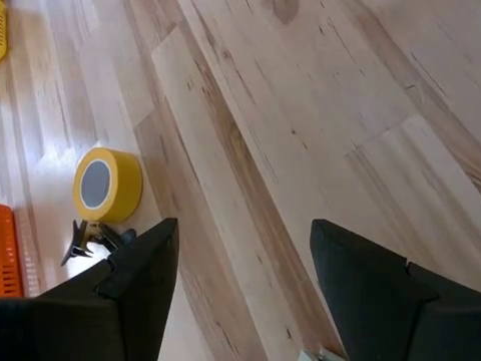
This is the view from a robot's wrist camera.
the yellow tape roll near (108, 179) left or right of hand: left
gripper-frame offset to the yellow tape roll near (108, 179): 9.6 cm left / 2.9 cm down / 14.4 cm forward
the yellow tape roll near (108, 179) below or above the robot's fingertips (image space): above
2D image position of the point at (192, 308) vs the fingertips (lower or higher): lower
